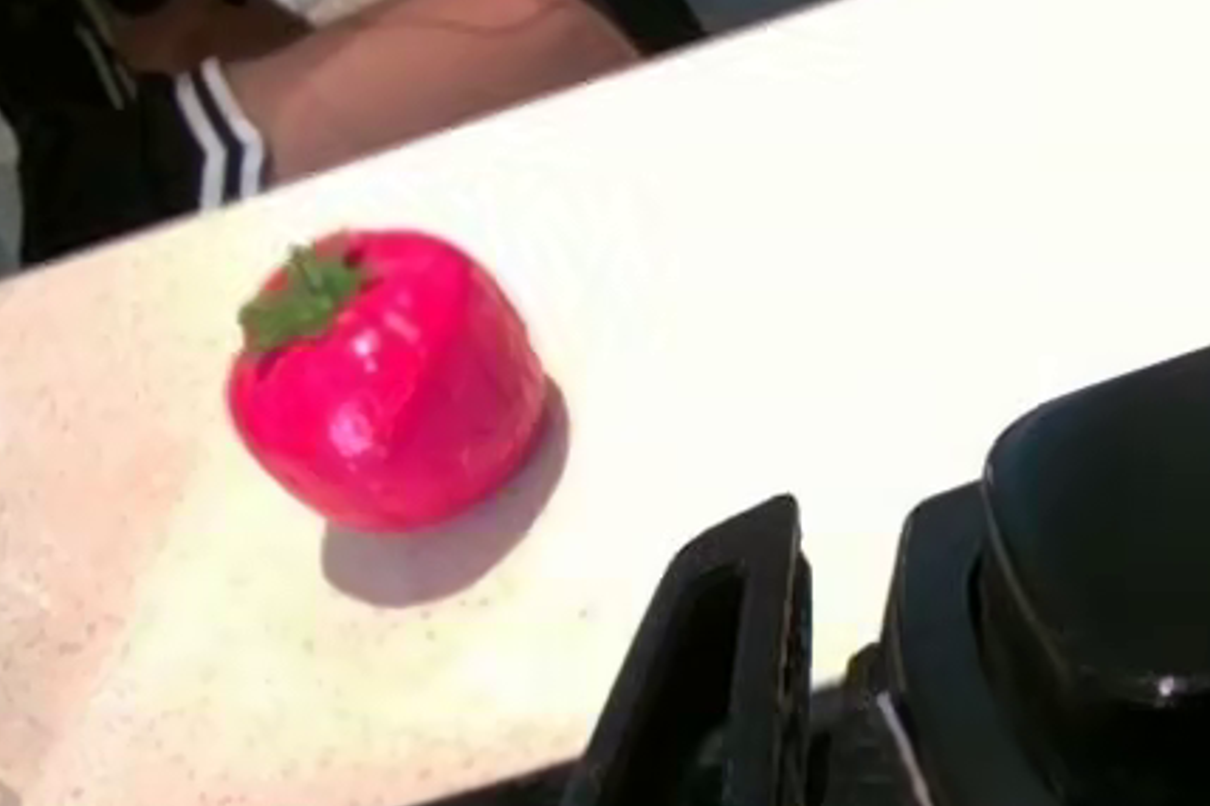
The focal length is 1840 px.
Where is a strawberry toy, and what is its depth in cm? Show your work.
Position in the image: (387, 381)
Endpoints: (277, 271), (495, 489)
Span in pixels = √((495 - 277)² + (489 - 271)²) = 308 px
True span ≈ 7.8 cm
Distance from the camera = focal length × true span / span in pixels = 1840 × 7.8 / 308 = 46.6 cm
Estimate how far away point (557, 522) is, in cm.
46.5
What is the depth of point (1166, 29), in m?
0.452
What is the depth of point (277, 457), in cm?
45.5
